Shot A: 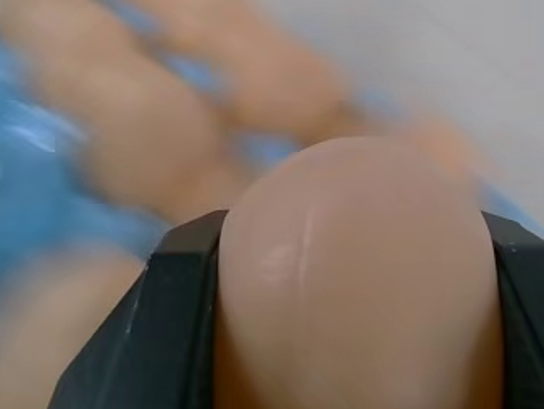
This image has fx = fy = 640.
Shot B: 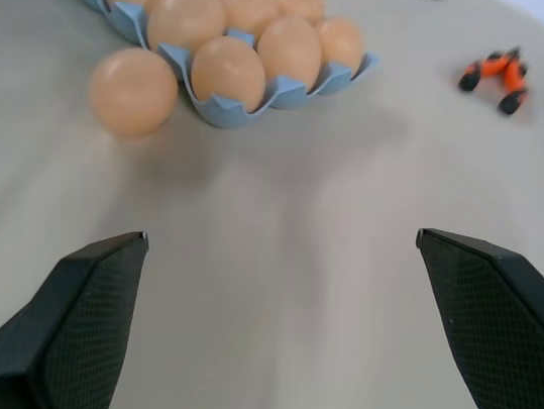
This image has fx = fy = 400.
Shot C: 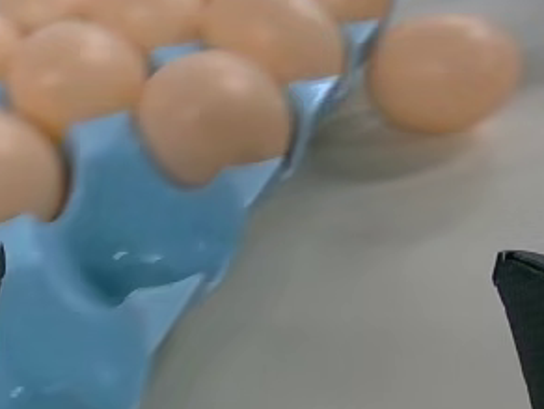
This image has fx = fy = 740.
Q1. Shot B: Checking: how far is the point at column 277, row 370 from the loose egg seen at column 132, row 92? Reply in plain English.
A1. The direct distance between the point at column 277, row 370 and the loose egg seen at column 132, row 92 works out to 0.141m.

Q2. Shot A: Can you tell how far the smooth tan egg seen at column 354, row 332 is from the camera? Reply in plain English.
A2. The smooth tan egg seen at column 354, row 332 appears at a camera distance of 0.066m.

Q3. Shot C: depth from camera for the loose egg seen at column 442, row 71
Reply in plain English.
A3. The photo places the loose egg seen at column 442, row 71 at a depth of 0.244m.

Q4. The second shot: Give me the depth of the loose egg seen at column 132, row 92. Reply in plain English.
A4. The camera sees the loose egg seen at column 132, row 92 at a depth of 0.189m.

